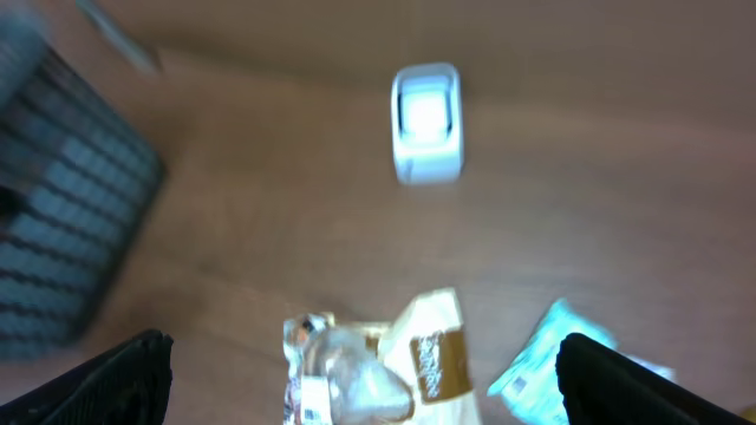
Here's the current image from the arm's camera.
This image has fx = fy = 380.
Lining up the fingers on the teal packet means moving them 0.159 metres to the right and 0.267 metres down.
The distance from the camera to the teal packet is 0.402 metres.
